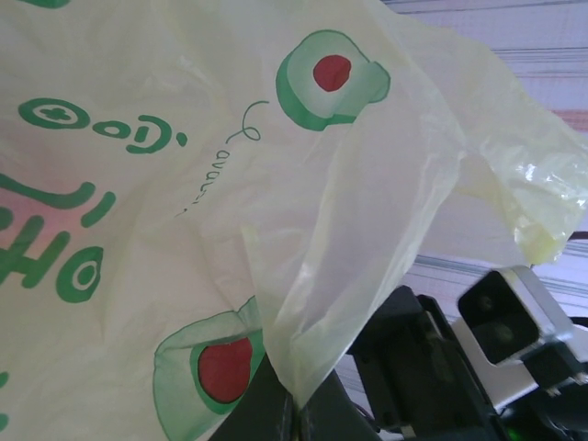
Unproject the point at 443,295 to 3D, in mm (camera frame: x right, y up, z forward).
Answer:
(323, -163, 753)

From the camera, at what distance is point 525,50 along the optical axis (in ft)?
2.072

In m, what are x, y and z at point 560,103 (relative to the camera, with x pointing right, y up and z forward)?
(0.477, 0.202, 0.624)

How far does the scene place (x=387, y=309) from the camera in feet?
0.717

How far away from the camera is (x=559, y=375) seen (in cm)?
17.3

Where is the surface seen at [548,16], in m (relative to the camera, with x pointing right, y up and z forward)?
(0.445, 0.346, 0.611)

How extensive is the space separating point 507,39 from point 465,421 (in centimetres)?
69.2

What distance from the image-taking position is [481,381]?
0.209m

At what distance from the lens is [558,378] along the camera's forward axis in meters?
0.174

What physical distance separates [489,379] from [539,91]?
629 mm

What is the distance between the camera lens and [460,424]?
19.1 centimetres

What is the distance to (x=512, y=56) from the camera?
2.104 ft

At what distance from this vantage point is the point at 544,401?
20.1 cm

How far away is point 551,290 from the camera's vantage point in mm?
669

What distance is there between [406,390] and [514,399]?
0.194 ft

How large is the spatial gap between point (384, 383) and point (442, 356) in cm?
4.1
